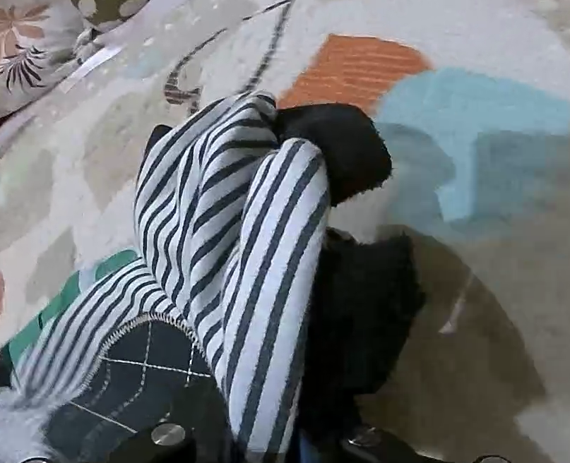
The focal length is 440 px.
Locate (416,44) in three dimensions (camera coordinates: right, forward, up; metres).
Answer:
(0.070, 0.207, 0.099)

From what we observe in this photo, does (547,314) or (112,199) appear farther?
(112,199)

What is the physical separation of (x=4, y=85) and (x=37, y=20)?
133 mm

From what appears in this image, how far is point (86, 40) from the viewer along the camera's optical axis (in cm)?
55.7

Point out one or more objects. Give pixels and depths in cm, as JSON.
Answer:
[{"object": "pants", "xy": [249, 245], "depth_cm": 9.3}]

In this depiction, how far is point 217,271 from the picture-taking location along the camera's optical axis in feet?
0.340

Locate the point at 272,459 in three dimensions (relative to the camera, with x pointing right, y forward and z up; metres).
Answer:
(-0.002, 0.081, -0.047)

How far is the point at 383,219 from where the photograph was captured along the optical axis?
175 mm

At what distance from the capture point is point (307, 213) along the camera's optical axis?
0.089 meters

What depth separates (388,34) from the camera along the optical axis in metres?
0.221

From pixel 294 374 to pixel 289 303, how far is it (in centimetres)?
1.4

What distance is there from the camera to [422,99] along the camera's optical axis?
0.191 m

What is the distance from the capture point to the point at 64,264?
28.6cm

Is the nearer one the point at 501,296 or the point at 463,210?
the point at 501,296

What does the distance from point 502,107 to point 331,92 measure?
0.093 m

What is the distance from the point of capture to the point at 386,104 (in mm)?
200

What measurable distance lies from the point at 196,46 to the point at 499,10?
251 mm

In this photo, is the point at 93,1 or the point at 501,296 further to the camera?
the point at 93,1
